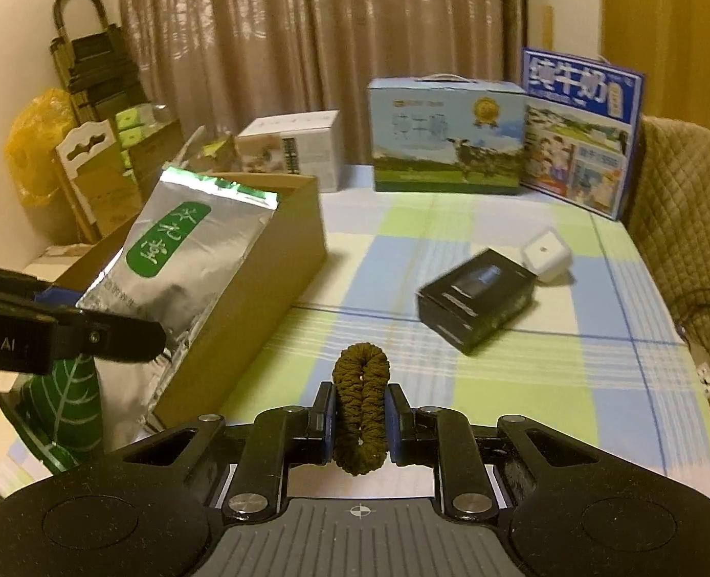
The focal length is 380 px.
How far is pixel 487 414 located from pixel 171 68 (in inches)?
78.94

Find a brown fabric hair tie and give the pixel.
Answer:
(361, 408)

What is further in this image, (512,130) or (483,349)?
(512,130)

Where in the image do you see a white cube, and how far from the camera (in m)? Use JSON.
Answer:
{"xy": [548, 254], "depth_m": 0.452}

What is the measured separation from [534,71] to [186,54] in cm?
163.6

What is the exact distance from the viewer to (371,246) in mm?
568

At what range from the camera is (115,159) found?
1272 mm

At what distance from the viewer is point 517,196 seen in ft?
2.185

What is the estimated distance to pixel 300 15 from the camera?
4.096ft

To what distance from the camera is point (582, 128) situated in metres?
0.539

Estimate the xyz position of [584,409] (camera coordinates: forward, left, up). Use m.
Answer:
(0.315, -0.227, -0.118)

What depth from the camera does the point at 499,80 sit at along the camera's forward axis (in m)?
1.251

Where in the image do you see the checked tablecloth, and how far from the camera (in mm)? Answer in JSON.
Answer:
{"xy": [489, 382], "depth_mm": 359}

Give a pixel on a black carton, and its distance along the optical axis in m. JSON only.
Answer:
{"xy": [479, 301], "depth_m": 0.390}

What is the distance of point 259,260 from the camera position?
0.385m

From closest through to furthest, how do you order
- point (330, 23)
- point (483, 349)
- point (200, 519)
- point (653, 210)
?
point (200, 519), point (483, 349), point (653, 210), point (330, 23)

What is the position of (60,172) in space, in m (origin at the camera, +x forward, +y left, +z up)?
(1.107, 1.140, 0.459)

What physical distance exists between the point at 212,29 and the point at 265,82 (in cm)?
38.4

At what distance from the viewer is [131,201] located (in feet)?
3.694

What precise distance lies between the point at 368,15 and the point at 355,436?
160.0 cm
